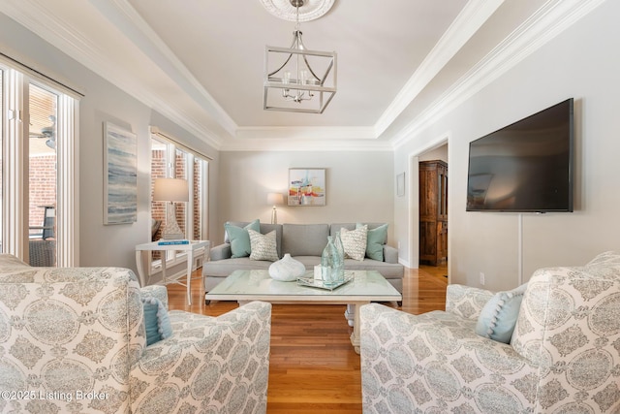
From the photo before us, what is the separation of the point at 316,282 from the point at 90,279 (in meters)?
1.63

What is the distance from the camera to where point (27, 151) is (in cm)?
209

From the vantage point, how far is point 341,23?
97.3 inches

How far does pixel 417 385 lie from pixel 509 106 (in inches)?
95.2

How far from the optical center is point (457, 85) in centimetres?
327

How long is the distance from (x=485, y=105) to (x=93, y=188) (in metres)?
3.63

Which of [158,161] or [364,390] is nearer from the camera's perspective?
[364,390]

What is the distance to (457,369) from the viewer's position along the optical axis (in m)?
1.08

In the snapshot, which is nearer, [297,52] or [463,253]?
[297,52]

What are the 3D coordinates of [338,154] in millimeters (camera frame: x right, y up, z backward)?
(564, 1033, -6137)

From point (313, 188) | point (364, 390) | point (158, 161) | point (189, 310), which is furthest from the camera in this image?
point (313, 188)

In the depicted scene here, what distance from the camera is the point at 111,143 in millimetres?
2893

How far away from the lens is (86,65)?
256 centimetres

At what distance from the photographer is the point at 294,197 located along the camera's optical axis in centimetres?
614

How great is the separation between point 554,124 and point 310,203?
447 centimetres

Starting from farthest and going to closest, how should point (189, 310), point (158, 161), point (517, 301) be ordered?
point (158, 161), point (189, 310), point (517, 301)

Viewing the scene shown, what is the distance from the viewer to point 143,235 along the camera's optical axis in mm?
3482

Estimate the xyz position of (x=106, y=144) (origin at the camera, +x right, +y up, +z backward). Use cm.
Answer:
(-184, 56, -281)

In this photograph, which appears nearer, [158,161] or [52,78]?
[52,78]

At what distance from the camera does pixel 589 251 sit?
6.07 ft

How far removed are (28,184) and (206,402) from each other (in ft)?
6.64

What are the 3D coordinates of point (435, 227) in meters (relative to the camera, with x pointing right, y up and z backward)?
(2.27, -0.37, -5.61)

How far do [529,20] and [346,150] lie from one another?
4070 mm
